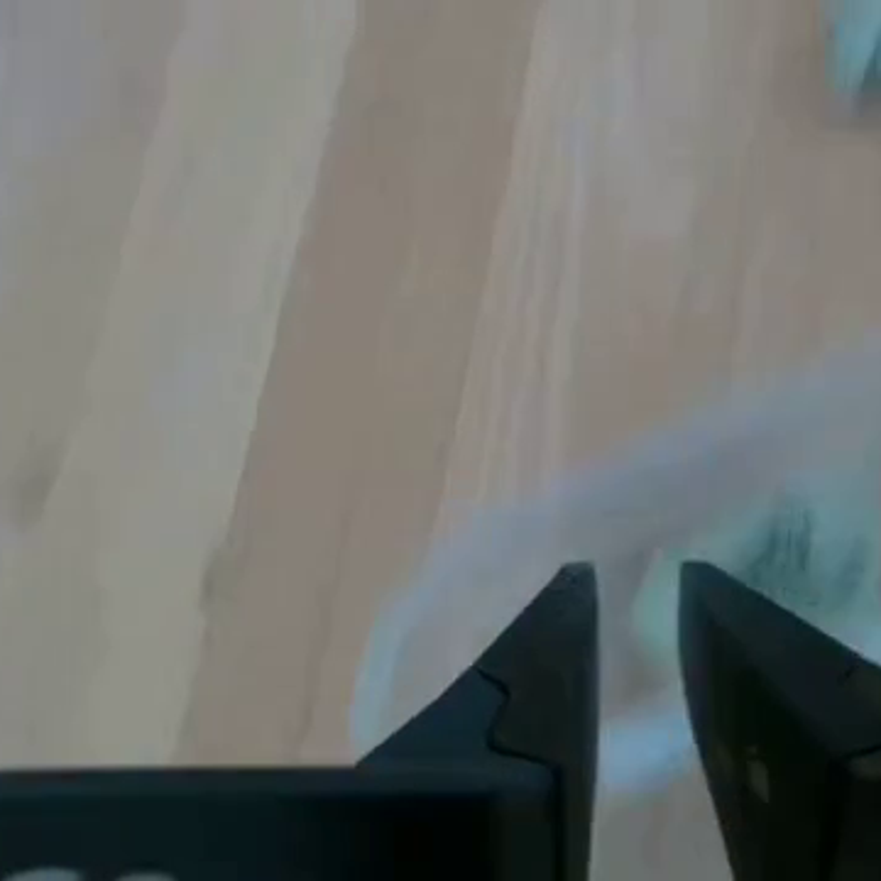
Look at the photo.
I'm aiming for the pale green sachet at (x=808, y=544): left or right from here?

right

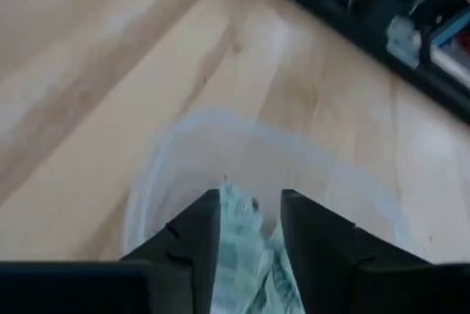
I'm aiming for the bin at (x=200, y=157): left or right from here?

left

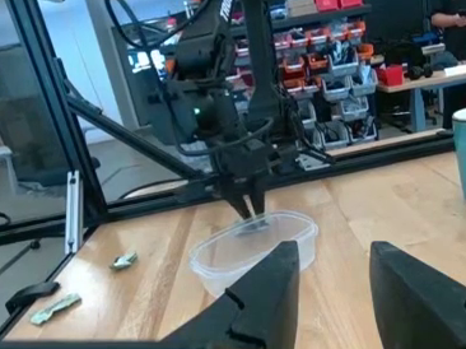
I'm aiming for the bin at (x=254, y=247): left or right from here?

left

